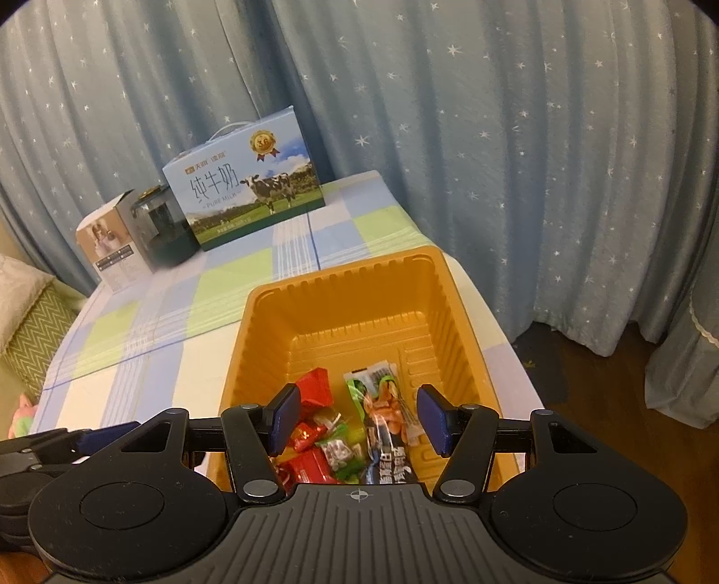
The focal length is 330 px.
**Question:** what's the gap in depth from the green packet @ (x=375, y=391) to the spot at pixel (x=299, y=55)
[A] 13 centimetres
[B] 6 centimetres
[C] 61 centimetres
[D] 28 centimetres
**Answer:** D

**Question:** The spot at pixel (x=594, y=383) is how far from the camera?
[A] 150 centimetres
[B] 98 centimetres
**Answer:** B

**Question:** How far apart, point to point, are the spot at pixel (x=165, y=517) and the green packet @ (x=375, y=391)?
[A] 49 centimetres
[B] 97 centimetres
[C] 13 centimetres
[D] 25 centimetres
**Answer:** D

**Question:** Along the viewing direction, how far away is the spot at pixel (x=280, y=55)?
[A] 63 centimetres
[B] 138 centimetres
**Answer:** A

**Question:** how far behind the spot at pixel (x=165, y=517), depth-wise, is the spot at pixel (x=342, y=436)?
[A] 15 centimetres
[B] 22 centimetres
[C] 11 centimetres
[D] 31 centimetres
**Answer:** B

**Question:** Looking at this photo, would you say the spot at pixel (x=437, y=310) is nearer to the camera than the spot at pixel (x=601, y=389)?
[A] No
[B] Yes
**Answer:** B

